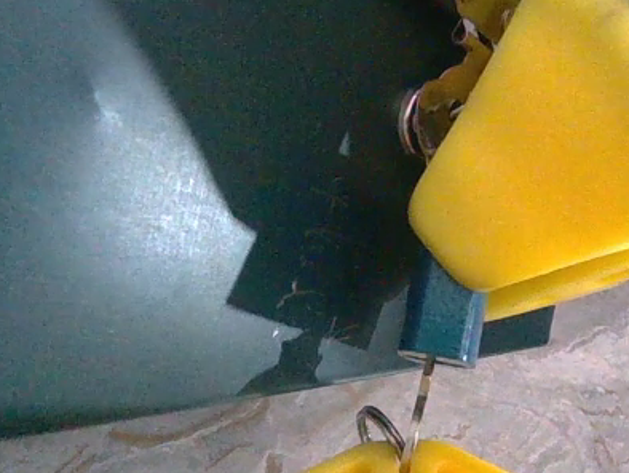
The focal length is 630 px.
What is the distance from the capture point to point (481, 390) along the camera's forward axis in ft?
0.899

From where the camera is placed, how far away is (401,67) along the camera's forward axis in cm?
9.9

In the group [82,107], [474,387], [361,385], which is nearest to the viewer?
[82,107]

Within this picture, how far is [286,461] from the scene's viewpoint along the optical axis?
0.677 ft

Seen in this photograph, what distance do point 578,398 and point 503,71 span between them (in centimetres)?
28.8

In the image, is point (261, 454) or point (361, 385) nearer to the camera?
point (261, 454)

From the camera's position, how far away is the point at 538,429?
0.277 m

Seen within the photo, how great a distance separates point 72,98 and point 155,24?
0.014m

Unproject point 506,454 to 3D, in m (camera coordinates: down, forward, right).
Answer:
(0.092, 0.256, 0.081)

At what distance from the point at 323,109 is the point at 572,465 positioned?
0.244 metres

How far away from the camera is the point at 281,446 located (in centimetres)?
20.9

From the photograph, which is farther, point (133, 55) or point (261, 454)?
point (261, 454)

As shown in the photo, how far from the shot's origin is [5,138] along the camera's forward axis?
0.076 m

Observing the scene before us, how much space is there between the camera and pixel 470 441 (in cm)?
25.1

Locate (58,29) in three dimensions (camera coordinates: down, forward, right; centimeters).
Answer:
(-2.4, 7.7, -3.0)

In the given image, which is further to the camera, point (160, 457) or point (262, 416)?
point (262, 416)

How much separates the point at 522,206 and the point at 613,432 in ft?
0.939

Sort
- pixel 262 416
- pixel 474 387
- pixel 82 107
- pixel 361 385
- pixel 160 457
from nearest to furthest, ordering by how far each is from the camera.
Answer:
1. pixel 82 107
2. pixel 160 457
3. pixel 262 416
4. pixel 361 385
5. pixel 474 387

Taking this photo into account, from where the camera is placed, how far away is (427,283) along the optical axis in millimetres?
90

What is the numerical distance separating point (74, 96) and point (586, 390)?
308 millimetres

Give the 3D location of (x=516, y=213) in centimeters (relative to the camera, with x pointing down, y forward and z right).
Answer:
(-0.3, 7.2, 2.4)

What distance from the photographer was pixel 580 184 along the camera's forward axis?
0.064 m
